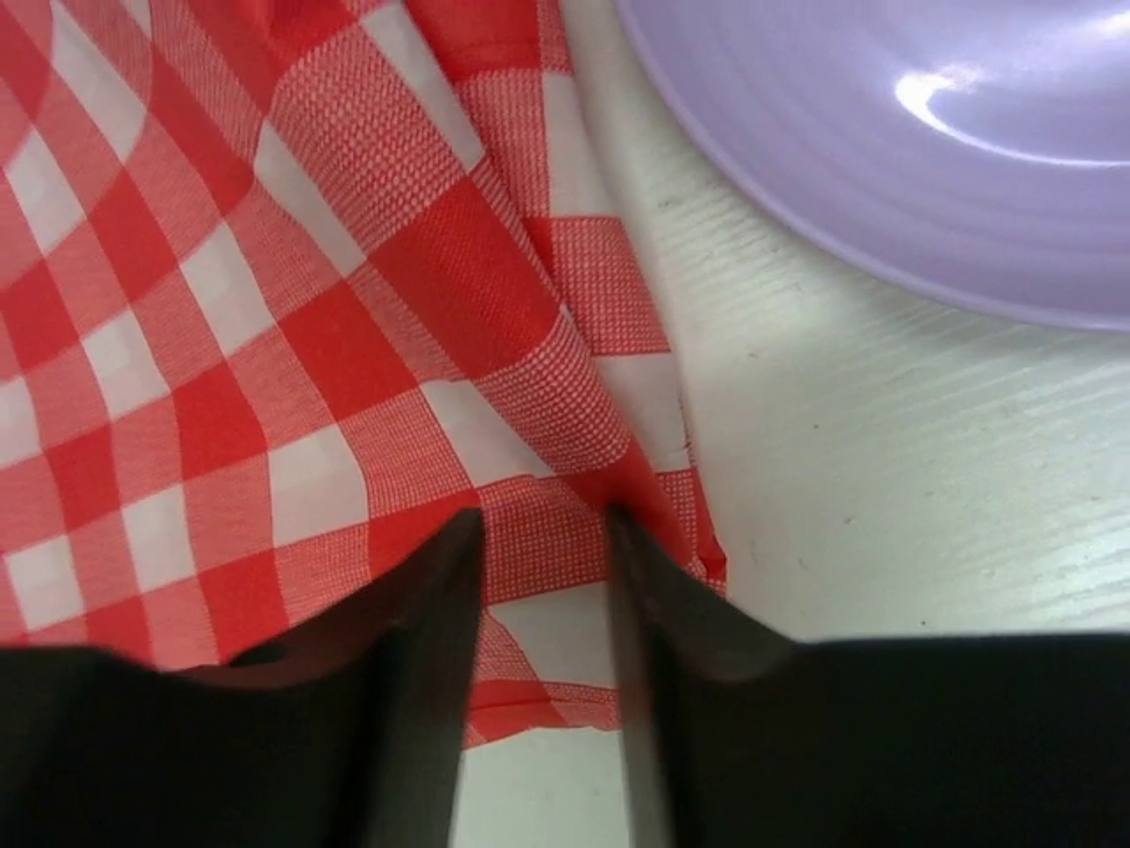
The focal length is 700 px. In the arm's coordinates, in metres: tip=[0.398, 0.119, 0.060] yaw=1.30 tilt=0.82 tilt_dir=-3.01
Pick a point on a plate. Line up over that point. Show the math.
Plate: at (940, 140)
Spot straight below the gripper: (548, 516)
Error right in the image ≈ 0.074 m
Error up in the image ≈ 0.077 m
Image right, in the arm's axes = (cos(yaw), sin(yaw)) = (cos(1.30), sin(1.30)) = (0.267, 0.964)
Image up, in the arm's axes = (-sin(yaw), cos(yaw)) = (-0.964, 0.267)
Move = error right * image right + error up * image up = 0.074 * (0.267, 0.964) + 0.077 * (-0.964, 0.267) = (-0.054, 0.092) m
New position = tip + move = (0.398, 0.119) + (-0.054, 0.092) = (0.344, 0.211) m
Length of the move = sqrt((-0.054)^2 + 0.092^2) = 0.107 m
Lined up before moving (within 0.02 m)? 0.107 >= 0.02, so no
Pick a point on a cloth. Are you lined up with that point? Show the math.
Cloth: at (327, 304)
Spot straight below the gripper: (548, 516)
Error right in the image ≈ -0.057 m
Error up in the image ≈ 0.046 m
Image right, in the arm's axes = (cos(yaw), sin(yaw)) = (cos(1.30), sin(1.30)) = (0.267, 0.964)
Image up, in the arm's axes = (-sin(yaw), cos(yaw)) = (-0.964, 0.267)
Move = error right * image right + error up * image up = -0.057 * (0.267, 0.964) + 0.046 * (-0.964, 0.267) = (-0.060, -0.043) m
New position = tip + move = (0.398, 0.119) + (-0.060, -0.043) = (0.338, 0.076) m
Length of the move = sqrt((-0.060)^2 + (-0.043)^2) = 0.074 m
Lined up (within 0.02 m)? 0.074 >= 0.02, so no
